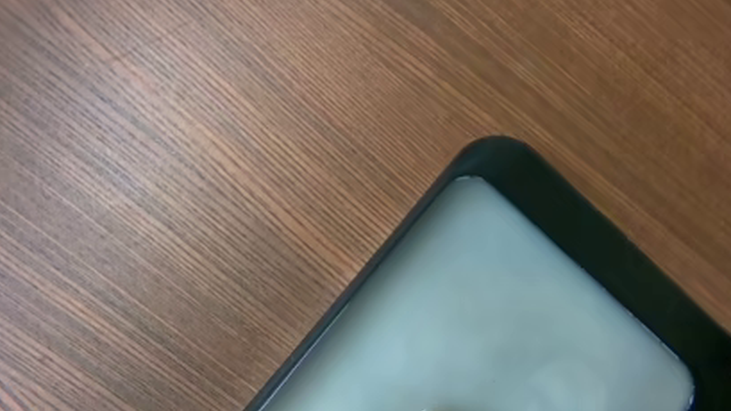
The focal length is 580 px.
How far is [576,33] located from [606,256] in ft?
0.427

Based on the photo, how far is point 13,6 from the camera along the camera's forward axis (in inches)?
10.76

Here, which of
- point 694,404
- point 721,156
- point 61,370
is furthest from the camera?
point 721,156

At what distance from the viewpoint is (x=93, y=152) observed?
0.871ft

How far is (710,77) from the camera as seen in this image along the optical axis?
334 millimetres

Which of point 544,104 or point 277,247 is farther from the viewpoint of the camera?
point 544,104

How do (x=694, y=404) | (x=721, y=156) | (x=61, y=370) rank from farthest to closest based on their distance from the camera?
1. (x=721, y=156)
2. (x=694, y=404)
3. (x=61, y=370)

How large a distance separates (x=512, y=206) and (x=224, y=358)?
6.15 inches

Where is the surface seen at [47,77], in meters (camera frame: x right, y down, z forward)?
(-0.143, -0.057, 0.269)

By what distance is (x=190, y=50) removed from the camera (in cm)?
28.4

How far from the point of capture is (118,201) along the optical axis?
0.263m

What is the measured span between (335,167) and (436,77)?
0.073 meters

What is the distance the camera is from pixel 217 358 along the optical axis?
0.255 metres

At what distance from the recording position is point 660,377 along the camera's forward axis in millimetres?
286

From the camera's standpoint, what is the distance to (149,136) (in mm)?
271

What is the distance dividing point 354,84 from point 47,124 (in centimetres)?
14.2

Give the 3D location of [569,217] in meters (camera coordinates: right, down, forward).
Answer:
(0.096, 0.006, 0.270)

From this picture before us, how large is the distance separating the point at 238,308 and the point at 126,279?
5.0 centimetres

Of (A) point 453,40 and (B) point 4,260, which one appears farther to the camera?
(A) point 453,40

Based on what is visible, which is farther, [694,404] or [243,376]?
[694,404]

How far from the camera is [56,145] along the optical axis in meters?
0.263

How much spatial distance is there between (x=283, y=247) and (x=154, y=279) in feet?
0.192

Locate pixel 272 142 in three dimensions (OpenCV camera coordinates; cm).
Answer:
(-4.4, -3.0, 28.1)
